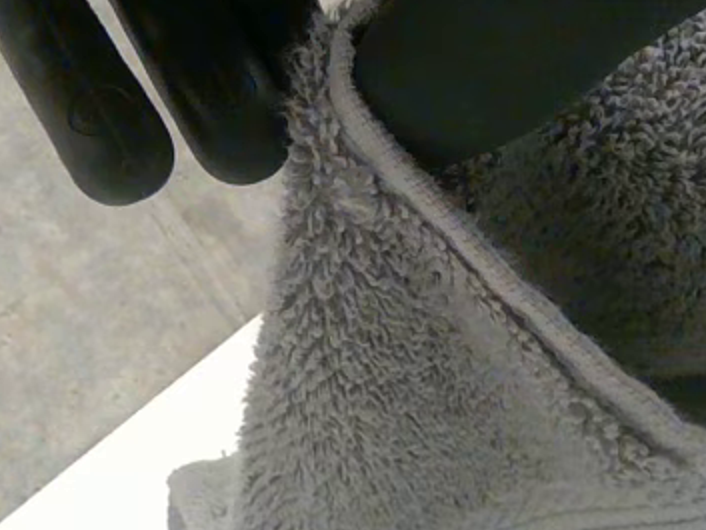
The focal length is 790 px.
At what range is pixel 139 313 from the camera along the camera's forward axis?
71.7cm

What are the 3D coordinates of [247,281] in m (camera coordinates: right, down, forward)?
(-0.102, 0.014, 0.761)

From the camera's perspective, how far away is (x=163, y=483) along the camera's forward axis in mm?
592

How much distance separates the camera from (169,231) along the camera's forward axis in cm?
72.4

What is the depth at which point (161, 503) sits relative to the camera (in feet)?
1.882

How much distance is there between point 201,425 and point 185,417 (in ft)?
0.097

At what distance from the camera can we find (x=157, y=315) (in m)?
0.724

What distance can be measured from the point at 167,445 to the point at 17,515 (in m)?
0.150

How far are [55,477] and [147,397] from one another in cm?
10.1

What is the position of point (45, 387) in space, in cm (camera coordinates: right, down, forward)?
(-26.7, 10.5, 68.5)

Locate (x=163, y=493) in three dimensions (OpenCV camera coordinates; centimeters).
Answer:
(-13.8, 16.4, 58.2)

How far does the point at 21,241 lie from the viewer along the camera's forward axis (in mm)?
668

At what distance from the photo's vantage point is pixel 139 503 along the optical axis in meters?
0.587

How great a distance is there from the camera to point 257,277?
0.765m

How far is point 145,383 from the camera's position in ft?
2.371

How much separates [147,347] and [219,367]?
73 mm
